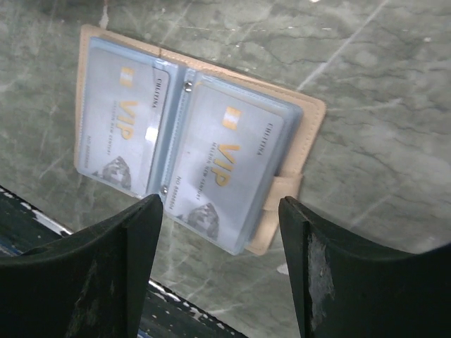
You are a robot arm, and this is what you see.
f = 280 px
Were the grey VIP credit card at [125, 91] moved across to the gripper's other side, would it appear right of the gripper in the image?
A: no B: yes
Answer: B
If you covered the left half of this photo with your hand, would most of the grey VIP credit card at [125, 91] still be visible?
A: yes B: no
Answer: B
